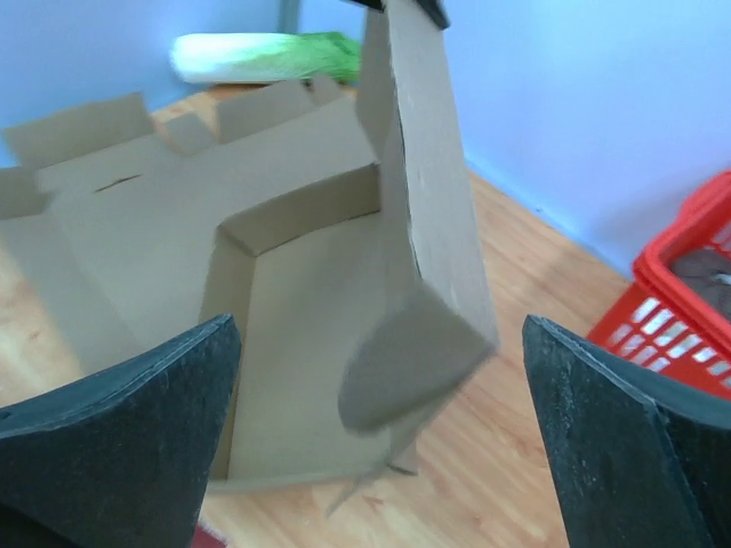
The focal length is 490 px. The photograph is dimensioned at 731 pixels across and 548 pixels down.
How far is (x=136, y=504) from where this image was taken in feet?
0.302

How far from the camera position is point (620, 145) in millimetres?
665

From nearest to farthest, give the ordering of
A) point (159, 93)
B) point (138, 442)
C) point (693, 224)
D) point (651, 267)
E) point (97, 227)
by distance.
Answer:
point (138, 442) → point (651, 267) → point (693, 224) → point (97, 227) → point (159, 93)

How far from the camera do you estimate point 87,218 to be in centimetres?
61.7

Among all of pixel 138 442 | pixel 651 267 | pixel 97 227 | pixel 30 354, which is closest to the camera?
pixel 138 442

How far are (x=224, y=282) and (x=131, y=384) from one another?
0.442m

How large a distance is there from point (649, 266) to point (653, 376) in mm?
378

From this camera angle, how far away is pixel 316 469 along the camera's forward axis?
1.316 ft

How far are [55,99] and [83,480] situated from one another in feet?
2.493

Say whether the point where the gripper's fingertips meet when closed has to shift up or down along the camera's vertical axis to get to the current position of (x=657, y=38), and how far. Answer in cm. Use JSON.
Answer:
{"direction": "up", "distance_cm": 30.0}

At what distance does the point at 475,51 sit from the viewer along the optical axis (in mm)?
723

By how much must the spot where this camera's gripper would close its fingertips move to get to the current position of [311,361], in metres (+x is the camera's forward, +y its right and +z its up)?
(0.308, -0.049, -0.064)

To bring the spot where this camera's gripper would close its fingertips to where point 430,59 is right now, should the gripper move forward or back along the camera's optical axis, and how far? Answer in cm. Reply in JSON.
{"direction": "forward", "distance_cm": 7.7}

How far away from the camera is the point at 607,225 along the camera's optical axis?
2.443 ft

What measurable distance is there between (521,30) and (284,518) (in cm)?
67.0

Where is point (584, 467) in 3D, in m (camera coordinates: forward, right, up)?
(0.105, 0.048, -0.042)

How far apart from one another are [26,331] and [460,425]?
0.480 metres

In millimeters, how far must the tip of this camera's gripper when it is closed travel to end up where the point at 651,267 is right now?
367

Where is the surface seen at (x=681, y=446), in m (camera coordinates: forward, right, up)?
(0.070, 0.046, -0.025)

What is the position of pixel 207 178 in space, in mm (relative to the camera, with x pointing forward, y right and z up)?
(688, -220, 133)

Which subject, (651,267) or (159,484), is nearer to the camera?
(159,484)

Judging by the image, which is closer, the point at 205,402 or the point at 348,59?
the point at 205,402

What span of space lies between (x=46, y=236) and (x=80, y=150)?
154 millimetres

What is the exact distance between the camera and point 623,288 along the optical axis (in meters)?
0.721

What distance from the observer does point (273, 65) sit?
77.9 centimetres

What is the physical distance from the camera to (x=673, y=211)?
0.670 metres

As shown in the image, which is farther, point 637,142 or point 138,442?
point 637,142
